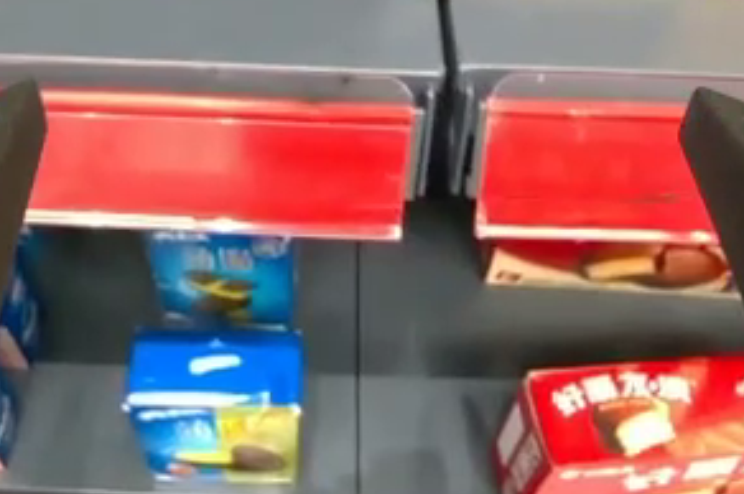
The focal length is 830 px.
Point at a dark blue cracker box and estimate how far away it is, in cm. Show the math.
Position in the image: (215, 380)
Endpoints: (126, 407), (299, 407)
Apparent size = 299 − 126 = 173 px
True size ≈ 9.5 cm
Distance = focal length × true size / apparent size = 830 × 9.5 / 173 = 45.6 cm
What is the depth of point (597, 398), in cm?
47.2
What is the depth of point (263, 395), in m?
0.454
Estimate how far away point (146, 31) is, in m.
0.233
